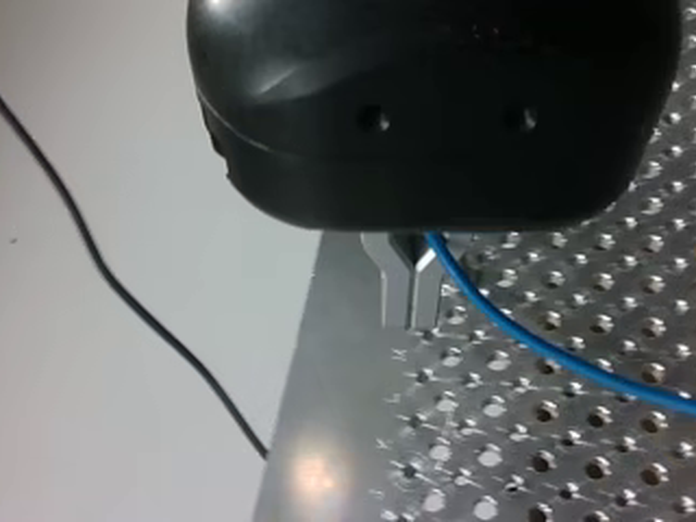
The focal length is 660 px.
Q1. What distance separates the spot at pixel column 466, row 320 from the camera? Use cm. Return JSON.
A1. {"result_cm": 29.0}

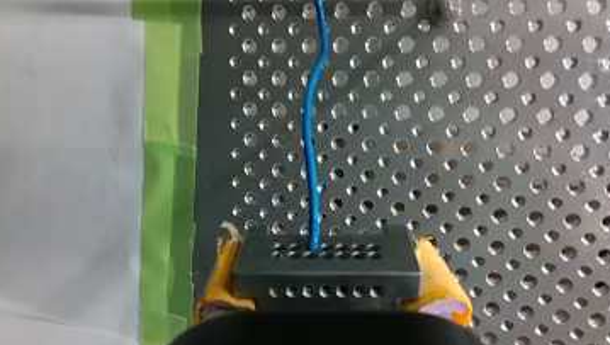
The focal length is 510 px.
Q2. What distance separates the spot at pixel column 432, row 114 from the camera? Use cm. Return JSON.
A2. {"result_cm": 31.0}

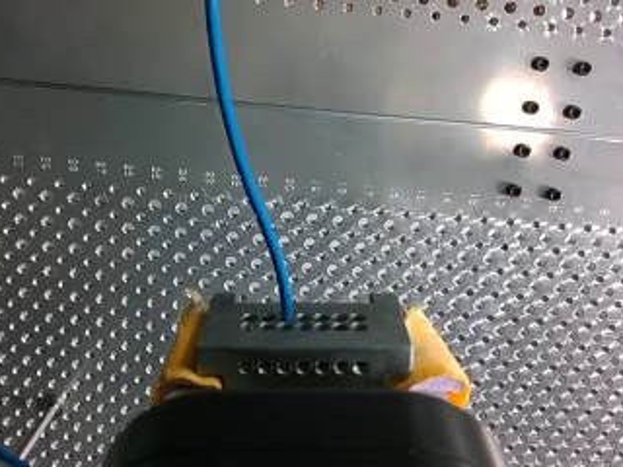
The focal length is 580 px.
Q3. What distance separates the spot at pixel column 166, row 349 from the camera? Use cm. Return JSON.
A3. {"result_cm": 47.5}

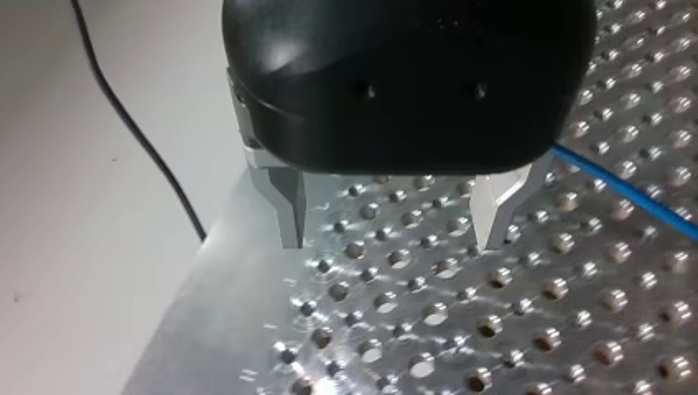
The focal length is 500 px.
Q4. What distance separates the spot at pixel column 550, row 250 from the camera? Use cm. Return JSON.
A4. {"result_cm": 19.8}

